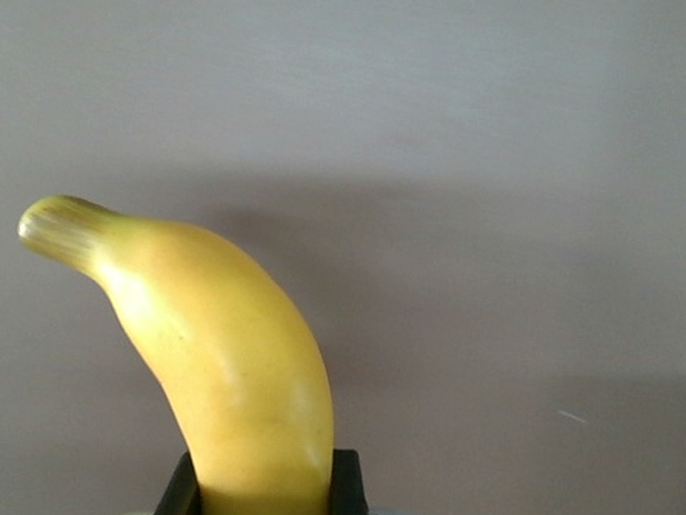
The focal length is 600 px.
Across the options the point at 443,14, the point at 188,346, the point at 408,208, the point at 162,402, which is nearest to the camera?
the point at 188,346

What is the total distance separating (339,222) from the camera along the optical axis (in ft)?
0.971

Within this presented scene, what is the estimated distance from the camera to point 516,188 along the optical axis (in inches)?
11.56

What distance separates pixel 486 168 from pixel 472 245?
0.038 m

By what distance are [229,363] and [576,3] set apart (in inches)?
9.19

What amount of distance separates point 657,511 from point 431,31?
287 millimetres

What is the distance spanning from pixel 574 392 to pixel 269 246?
178mm

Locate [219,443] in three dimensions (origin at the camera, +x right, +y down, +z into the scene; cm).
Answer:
(-2.8, 4.2, 13.4)

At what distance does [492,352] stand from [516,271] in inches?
1.77

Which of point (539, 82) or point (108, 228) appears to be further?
point (539, 82)

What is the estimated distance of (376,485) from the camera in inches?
13.14

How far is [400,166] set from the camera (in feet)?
0.950

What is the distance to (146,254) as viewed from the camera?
150 millimetres

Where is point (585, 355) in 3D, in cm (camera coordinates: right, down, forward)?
(12.6, 5.1, 31.6)

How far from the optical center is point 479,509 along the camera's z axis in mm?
338

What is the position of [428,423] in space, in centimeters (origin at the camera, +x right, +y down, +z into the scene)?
(4.6, 9.0, 32.5)

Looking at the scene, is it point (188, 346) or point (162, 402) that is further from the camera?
point (162, 402)

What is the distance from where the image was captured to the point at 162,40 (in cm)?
27.2

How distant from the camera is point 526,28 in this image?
0.274 m

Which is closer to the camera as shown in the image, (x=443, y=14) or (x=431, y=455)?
(x=443, y=14)

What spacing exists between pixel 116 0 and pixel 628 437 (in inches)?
13.42

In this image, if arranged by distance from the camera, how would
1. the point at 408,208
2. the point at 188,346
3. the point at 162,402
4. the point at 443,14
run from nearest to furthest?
the point at 188,346 < the point at 443,14 < the point at 408,208 < the point at 162,402

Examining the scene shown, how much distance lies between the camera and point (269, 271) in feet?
0.990
